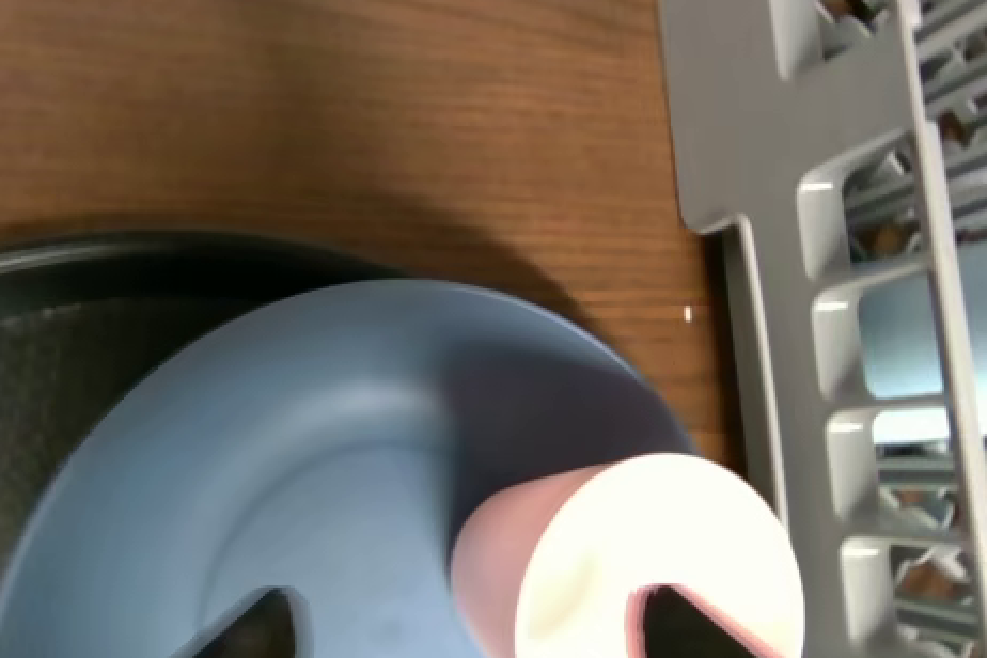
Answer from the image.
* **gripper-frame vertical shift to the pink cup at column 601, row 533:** down by 28mm
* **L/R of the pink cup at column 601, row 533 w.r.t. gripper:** right
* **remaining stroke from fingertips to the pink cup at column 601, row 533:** 54mm
